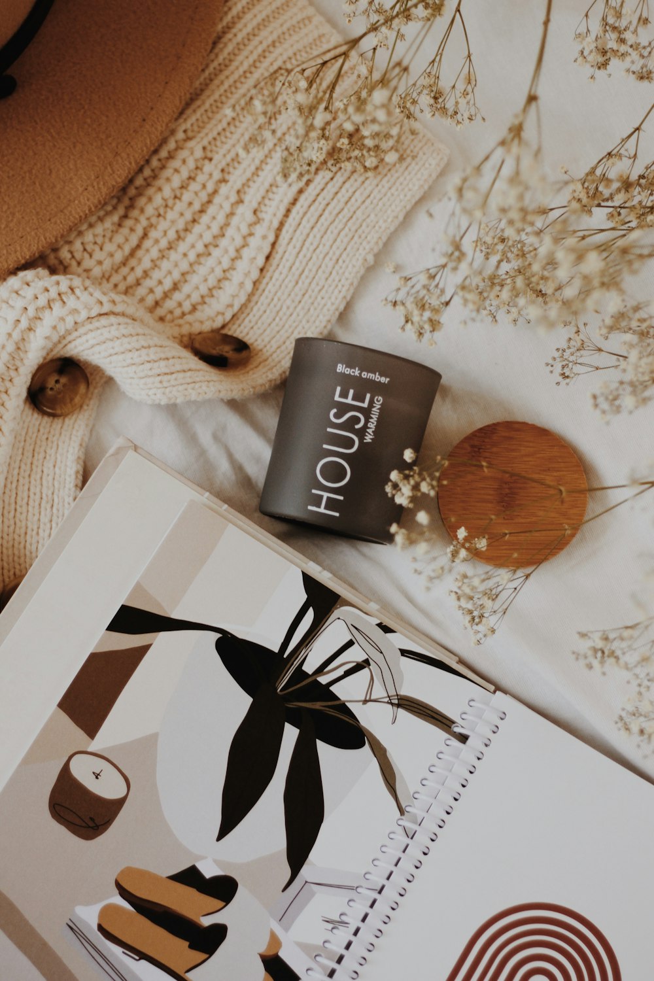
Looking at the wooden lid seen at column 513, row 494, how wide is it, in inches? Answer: The estimated width of the wooden lid seen at column 513, row 494 is 3.1 in.
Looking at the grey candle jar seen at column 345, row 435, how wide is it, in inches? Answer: The estimated width of the grey candle jar seen at column 345, row 435 is 2.9 in.
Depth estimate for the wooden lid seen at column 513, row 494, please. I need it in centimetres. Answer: The range from the camera to the wooden lid seen at column 513, row 494 is 53.9 cm.
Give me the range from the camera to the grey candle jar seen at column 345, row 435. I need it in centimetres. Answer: The camera is separated from the grey candle jar seen at column 345, row 435 by 51.8 cm.
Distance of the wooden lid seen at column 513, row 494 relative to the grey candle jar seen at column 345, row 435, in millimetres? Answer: Measured in 3D, the distance from the grey candle jar seen at column 345, row 435 to the wooden lid seen at column 513, row 494 is 98 mm.
